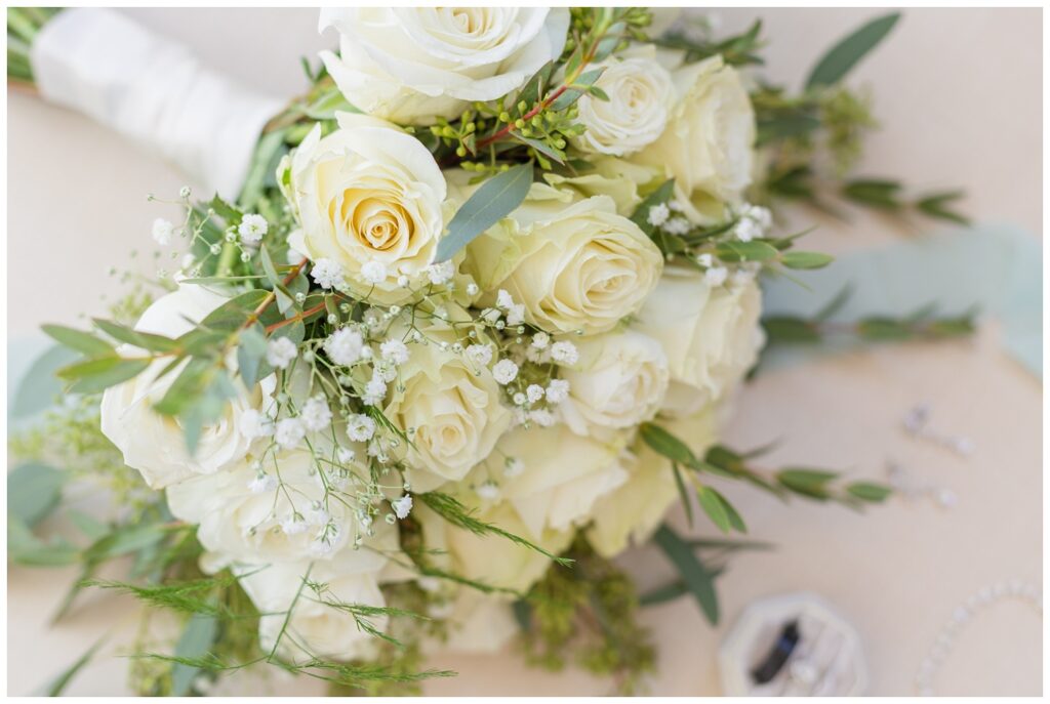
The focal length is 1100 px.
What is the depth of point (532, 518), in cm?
39.5
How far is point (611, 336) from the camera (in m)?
0.37
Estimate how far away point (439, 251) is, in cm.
33.2
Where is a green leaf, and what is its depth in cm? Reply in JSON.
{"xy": [849, 51], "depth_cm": 47.5}
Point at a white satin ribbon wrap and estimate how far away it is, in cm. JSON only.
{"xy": [151, 93], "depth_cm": 47.2}
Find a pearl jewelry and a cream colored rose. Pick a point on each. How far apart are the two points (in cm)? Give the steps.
Pearl jewelry: pixel (965, 619), depth: about 51.3 cm
Cream colored rose: pixel (437, 55), depth: about 33.4 cm
Gap across the image: about 31.5 cm
Depth gap = 51.3 - 33.4 = 17.9 cm
Distance = sqrt(gap across the image^2 + depth gap^2) = sqrt(31.5^2 + 17.9^2) = 36.2 cm
